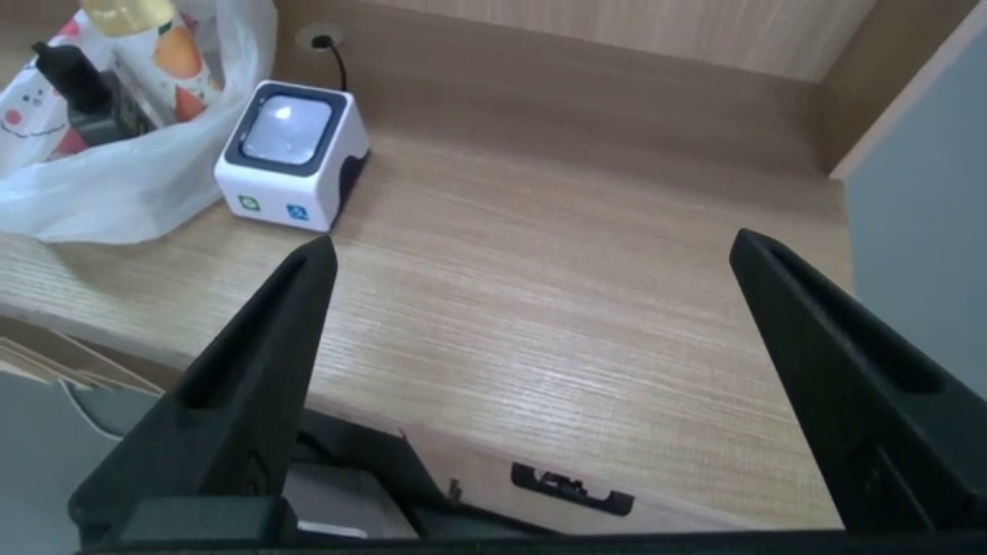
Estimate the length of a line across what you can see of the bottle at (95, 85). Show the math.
Physical span ≈ 4.4 cm
Endpoints: (68, 106), (112, 73)
Span in the image = √((112 − 68)² + (106 − 73)²) = 55 px
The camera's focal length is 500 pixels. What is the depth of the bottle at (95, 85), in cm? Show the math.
Distance = focal length × physical span / span in the image = 500 × 4.4 / 55 = 40.0 cm
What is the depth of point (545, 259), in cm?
46.2
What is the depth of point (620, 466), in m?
0.373
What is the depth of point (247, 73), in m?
0.494
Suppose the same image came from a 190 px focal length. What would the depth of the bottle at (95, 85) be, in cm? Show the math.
Distance = focal length × physical span / span in the image = 190 × 4.4 / 55 = 15.2 cm
